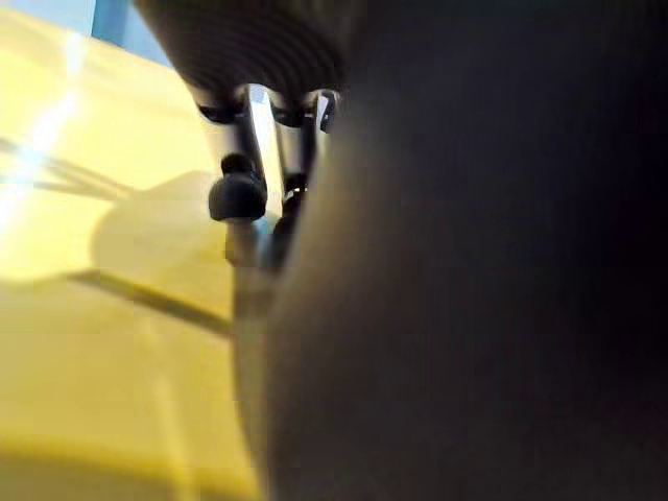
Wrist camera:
Of point x=407, y=153 and point x=221, y=135, the one with the larger depth is point x=221, y=135.
Of point x=296, y=218 and point x=14, y=388, the one with the larger depth is point x=296, y=218.
Of point x=39, y=312 and point x=537, y=484, the one with the larger depth is point x=39, y=312.
Relative to the camera, point x=32, y=141 sits at a depth of 123mm.
